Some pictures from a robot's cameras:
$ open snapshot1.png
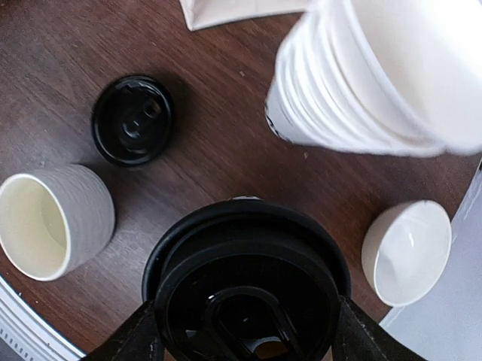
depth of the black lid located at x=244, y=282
8.1 cm or so.
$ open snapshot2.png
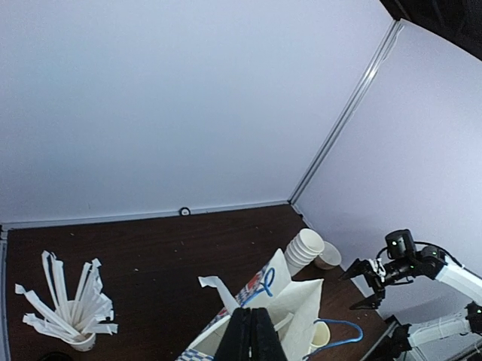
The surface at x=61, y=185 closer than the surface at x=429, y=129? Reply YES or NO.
YES
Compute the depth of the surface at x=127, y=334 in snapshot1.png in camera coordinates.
About 6.4 cm from the camera.
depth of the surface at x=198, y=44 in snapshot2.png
Roughly 51.9 cm from the viewpoint.
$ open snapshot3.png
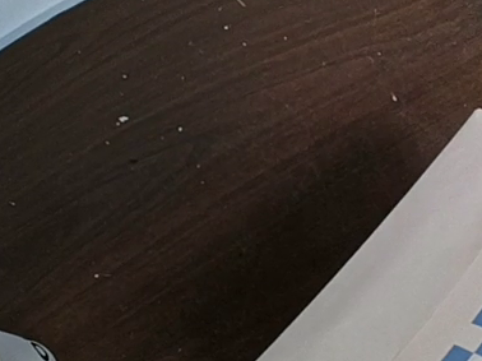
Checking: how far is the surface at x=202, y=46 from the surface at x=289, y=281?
It's about 23.9 cm.
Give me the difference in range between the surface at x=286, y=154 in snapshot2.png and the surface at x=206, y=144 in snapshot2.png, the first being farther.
23.6 cm behind.
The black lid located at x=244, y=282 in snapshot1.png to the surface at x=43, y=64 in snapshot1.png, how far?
Just about 32.6 cm.
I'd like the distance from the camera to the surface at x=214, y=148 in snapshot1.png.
About 24.8 cm from the camera.
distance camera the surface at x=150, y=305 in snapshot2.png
That's 54.3 cm.
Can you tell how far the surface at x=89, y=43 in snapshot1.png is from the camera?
22.4 cm, roughly.
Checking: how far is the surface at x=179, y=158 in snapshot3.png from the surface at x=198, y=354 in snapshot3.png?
16.3 cm or so.
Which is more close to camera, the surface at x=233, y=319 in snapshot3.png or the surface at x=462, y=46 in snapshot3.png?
I'd say the surface at x=233, y=319 in snapshot3.png.
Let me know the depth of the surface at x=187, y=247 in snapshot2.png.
That's 73.6 cm.
